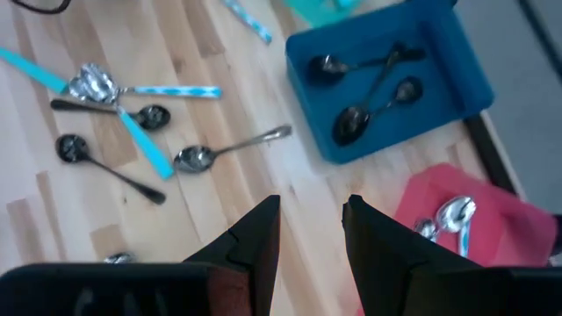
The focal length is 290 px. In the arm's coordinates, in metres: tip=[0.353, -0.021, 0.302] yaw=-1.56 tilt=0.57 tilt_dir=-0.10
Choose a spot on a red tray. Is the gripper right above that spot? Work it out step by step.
Red tray: pixel (479, 219)
Where the gripper would land: (277, 215)
Error right in the picture ≈ 0.308 m
Error up in the picture ≈ -0.005 m
Picture right, in the arm's axes = (cos(yaw), sin(yaw)) = (cos(-1.56), sin(-1.56)) = (0.011, -1.000)
Picture up, in the arm's axes = (-sin(yaw), cos(yaw)) = (1.000, 0.011)
Move = error right · picture right + error up · picture up = 0.308 · (0.011, -1.000) + (-0.005) · (1.000, 0.011) = (-0.002, -0.308) m
Target = tip + move = (0.353, -0.021) + (-0.002, -0.308) = (0.351, -0.329) m
Distance to move = √((-0.002)² + (-0.308)²) = 0.308 m
Lined up (within 0.02 m)? 0.308 ≥ 0.02, so no
